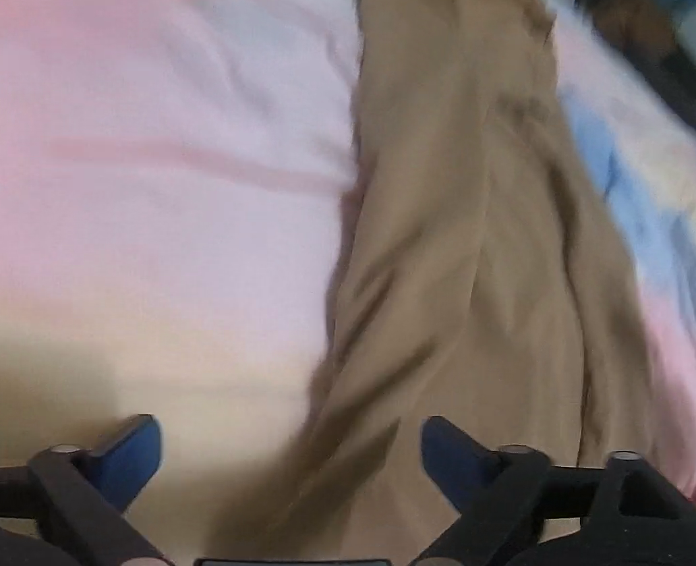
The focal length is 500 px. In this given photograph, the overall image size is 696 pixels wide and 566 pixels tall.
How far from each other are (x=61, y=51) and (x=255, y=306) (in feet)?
0.450

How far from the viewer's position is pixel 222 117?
204 millimetres

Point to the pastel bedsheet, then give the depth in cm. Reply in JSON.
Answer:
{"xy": [73, 117], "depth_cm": 16.5}

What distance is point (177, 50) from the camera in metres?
0.203

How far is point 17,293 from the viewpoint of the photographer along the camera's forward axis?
0.465ft

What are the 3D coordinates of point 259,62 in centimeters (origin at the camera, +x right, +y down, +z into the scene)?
(-4.2, -11.0, 23.0)

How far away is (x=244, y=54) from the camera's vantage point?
8.91 inches

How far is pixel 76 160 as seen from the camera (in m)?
0.162

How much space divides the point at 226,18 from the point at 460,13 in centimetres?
24.2

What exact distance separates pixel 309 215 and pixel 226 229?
0.042 meters

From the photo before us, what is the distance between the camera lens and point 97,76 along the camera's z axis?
175 mm

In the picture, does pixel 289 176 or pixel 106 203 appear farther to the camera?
pixel 289 176

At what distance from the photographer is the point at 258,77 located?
0.741ft

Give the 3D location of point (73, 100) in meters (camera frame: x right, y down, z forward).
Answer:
(-0.106, -0.073, 0.166)

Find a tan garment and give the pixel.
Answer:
(463,210)

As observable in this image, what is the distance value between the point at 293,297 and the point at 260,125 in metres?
0.080

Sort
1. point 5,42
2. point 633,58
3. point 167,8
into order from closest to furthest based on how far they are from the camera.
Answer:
point 5,42 → point 167,8 → point 633,58

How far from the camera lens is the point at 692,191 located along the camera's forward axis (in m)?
0.692
